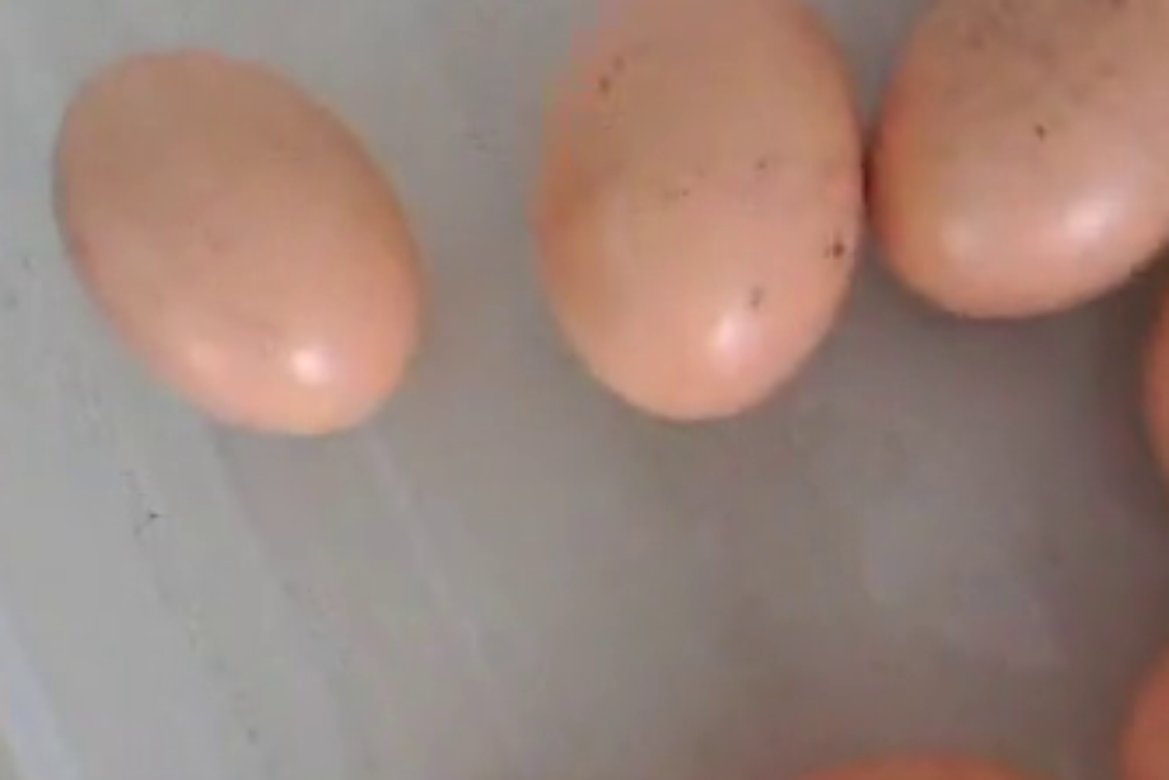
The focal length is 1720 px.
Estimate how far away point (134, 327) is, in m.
0.228
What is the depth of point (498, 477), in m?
0.260
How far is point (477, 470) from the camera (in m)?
0.261
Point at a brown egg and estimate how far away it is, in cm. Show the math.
Location: (239, 239)
Endpoints: (85, 85), (390, 389)
Size in pixels = √((390 − 85)² + (389 − 85)²) = 431 px
True size ≈ 5.7 cm
Depth = focal length × true size ÷ size in pixels = 1720 × 5.7 ÷ 431 = 22.7 cm
